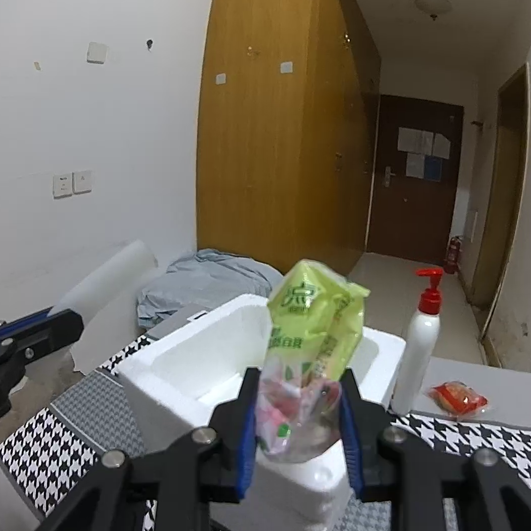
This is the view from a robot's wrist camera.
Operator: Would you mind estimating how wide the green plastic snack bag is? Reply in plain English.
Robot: For the green plastic snack bag, the width is 28 mm.
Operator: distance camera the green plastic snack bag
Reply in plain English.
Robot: In this image, the depth of the green plastic snack bag is roughly 107 mm.
